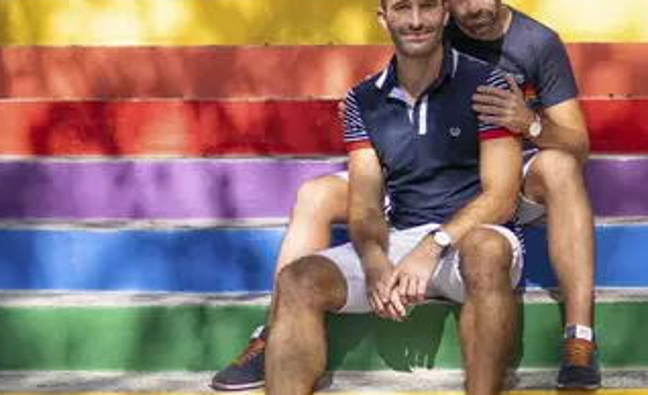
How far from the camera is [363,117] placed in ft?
12.6

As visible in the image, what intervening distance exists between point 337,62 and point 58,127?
1.01 metres

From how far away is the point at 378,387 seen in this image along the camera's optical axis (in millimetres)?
3655

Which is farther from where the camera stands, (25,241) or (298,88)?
(298,88)

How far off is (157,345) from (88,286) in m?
0.39

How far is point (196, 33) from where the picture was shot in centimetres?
528

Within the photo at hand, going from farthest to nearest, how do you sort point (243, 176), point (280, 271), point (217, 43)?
point (217, 43), point (243, 176), point (280, 271)

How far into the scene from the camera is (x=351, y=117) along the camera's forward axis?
12.6 ft

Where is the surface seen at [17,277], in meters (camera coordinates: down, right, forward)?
(0.24, -0.90, 4.16)

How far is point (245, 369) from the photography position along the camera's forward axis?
3.67 metres

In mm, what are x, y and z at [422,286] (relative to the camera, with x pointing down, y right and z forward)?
(221, 247, 3548)

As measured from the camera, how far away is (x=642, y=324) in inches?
152

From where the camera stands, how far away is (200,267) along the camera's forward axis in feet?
13.6

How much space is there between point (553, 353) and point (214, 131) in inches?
56.4

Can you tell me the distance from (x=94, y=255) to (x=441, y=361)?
1.07 meters

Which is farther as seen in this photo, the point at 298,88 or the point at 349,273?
the point at 298,88

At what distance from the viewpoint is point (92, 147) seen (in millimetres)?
4678

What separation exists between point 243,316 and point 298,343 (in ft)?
1.12

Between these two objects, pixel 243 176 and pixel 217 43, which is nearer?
pixel 243 176

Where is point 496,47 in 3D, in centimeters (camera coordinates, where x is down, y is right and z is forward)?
(-43, 49, 401)

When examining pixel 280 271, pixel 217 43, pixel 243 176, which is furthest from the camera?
pixel 217 43

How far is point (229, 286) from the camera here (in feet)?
13.6

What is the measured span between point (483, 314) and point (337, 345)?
49cm
